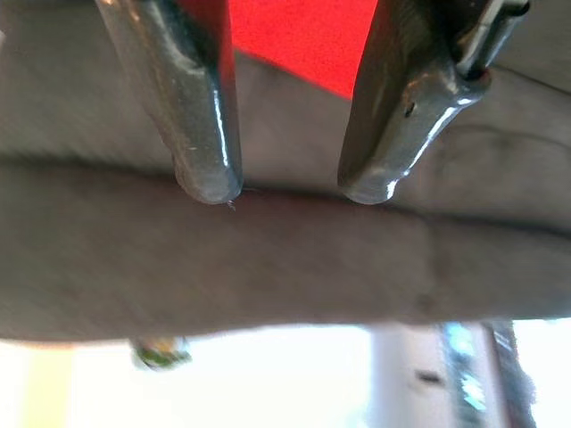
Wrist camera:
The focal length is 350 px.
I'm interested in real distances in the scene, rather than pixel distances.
Q1. Now find how far the spot at (95, 292) is from the spot at (419, 149).
A1. 40.5 cm.

Q2. please estimate depth for the spot at (95, 292)
A2. 38.2 cm.

Q3. Is the spot at (374, 175) less than 3.2 cm out from the lens? True or false?
A3. False.

